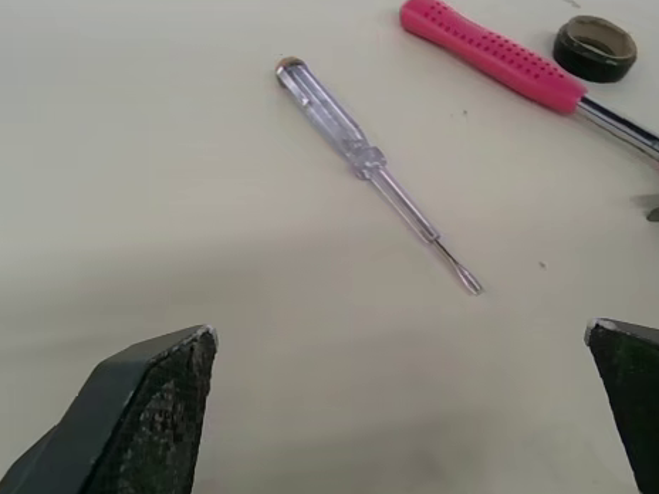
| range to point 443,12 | 0.250 meters |
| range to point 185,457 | 0.084 meters |
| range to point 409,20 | 0.250 meters |
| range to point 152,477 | 0.071 meters |
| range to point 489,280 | 0.172 meters |
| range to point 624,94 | 0.249 meters |
